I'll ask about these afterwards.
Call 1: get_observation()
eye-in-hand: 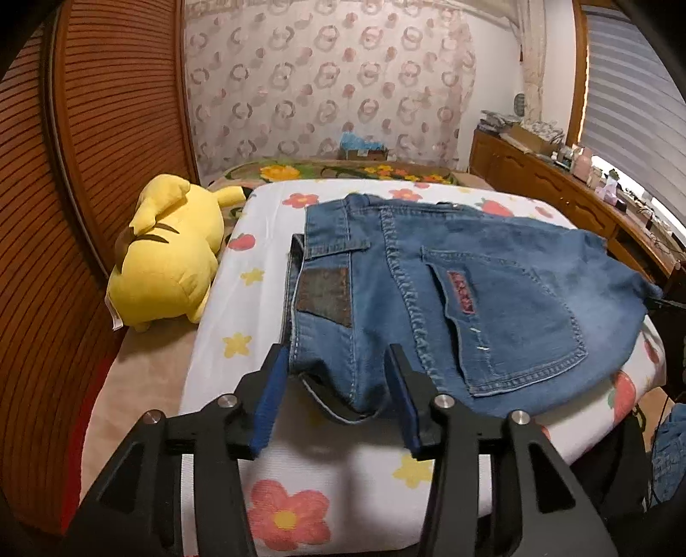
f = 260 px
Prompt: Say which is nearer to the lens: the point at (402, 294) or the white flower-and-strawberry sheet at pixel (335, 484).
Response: white flower-and-strawberry sheet at pixel (335, 484)

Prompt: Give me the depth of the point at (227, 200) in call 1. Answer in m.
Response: 0.665

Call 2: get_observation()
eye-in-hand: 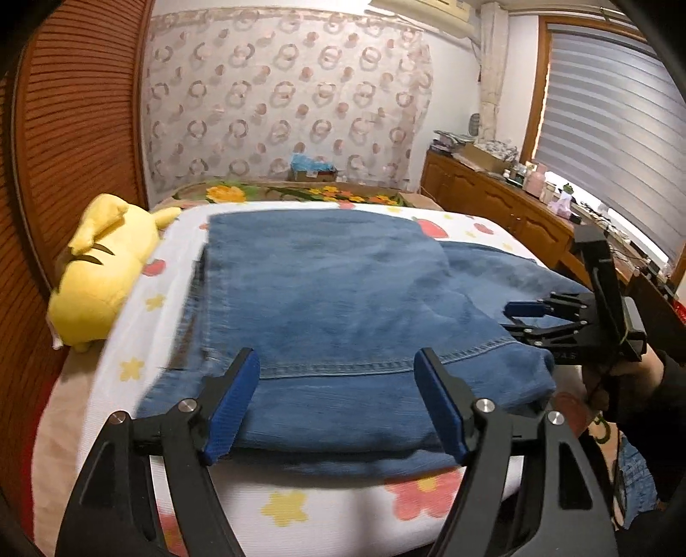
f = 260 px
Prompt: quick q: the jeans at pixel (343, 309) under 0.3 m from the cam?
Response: Yes

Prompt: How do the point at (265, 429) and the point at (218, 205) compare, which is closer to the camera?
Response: point at (265, 429)

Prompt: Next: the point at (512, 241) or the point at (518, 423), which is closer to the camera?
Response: point at (518, 423)

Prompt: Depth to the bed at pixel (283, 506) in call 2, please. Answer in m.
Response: 0.112

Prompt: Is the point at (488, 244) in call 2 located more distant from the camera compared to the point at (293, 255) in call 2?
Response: Yes

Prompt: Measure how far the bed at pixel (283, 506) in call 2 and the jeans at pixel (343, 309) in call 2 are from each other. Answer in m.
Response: 0.152

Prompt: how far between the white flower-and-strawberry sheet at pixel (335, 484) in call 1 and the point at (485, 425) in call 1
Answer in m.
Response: 0.104

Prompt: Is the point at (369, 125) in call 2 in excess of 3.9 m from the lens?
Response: No

